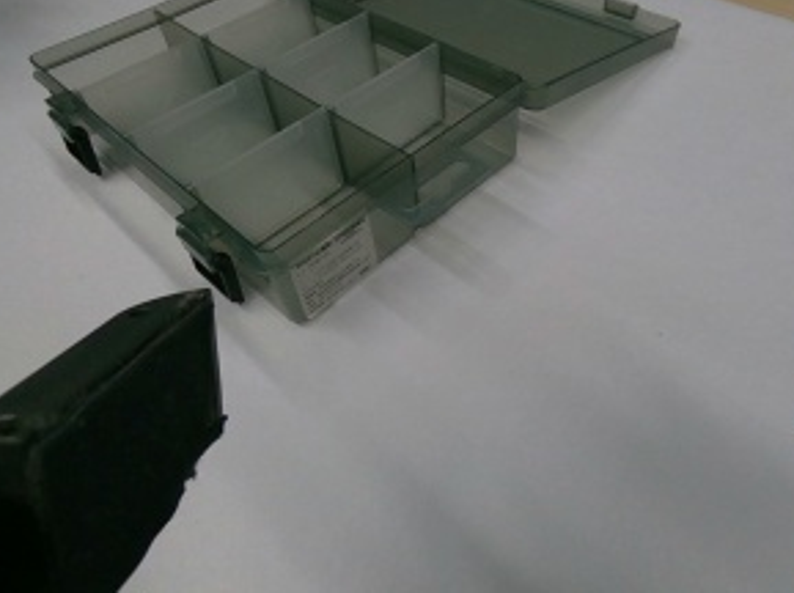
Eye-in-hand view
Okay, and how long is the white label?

1.3 in

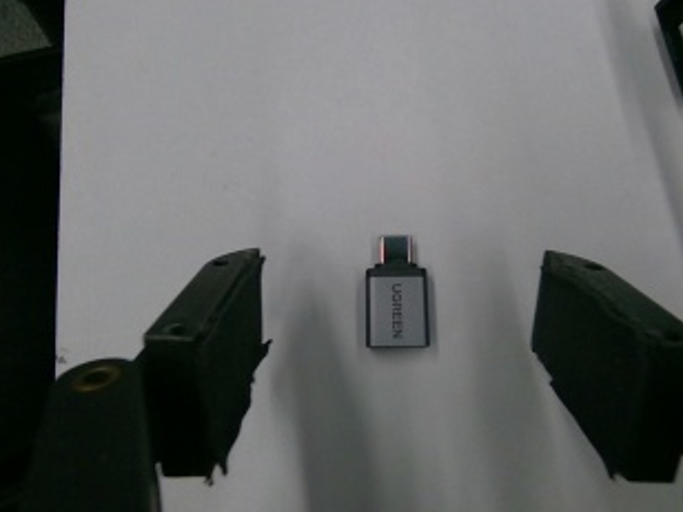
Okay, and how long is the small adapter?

1.0 in

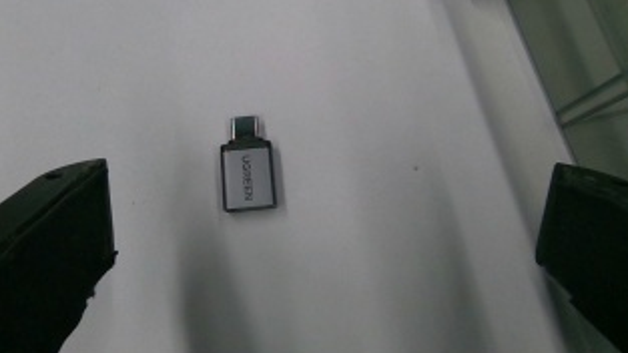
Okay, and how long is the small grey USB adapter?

1.0 in

